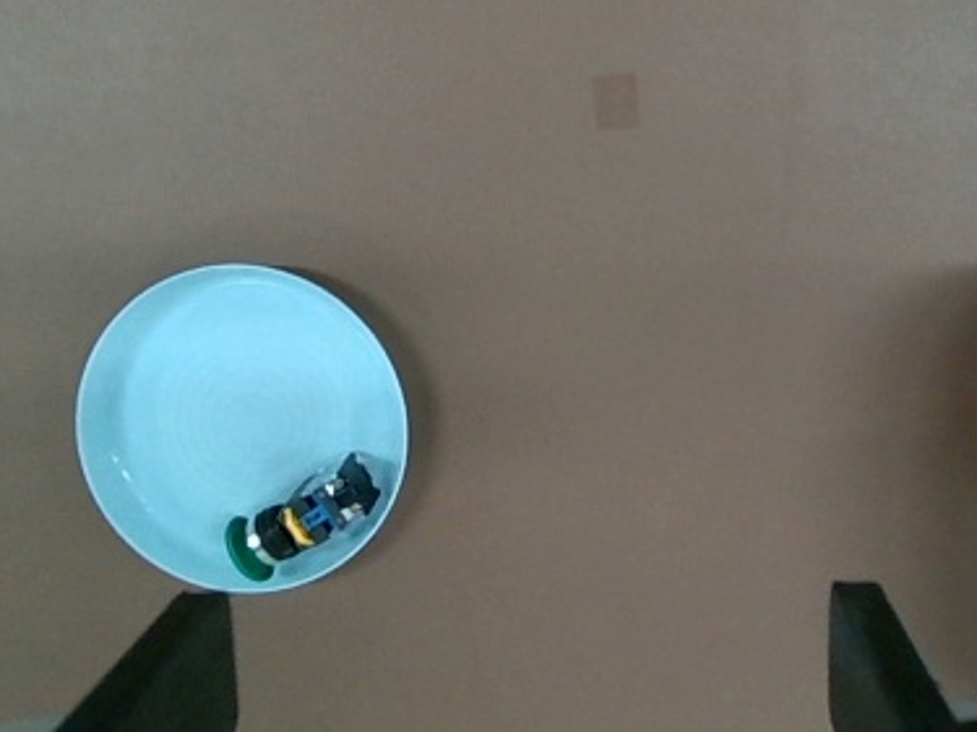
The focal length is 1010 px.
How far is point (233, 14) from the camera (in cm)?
55.5
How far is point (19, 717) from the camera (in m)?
0.59
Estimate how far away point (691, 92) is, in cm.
54.8
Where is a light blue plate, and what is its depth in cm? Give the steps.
Position in the image: (233, 384)
Edges: (123, 311), (361, 548)
Span in pixels = sqrt((361 - 123)^2 + (548 - 311)^2) = 336 px
Physical span: about 18.5 cm
Depth = focal length * physical span / span in pixels = 1010 * 18.5 / 336 = 55.6 cm
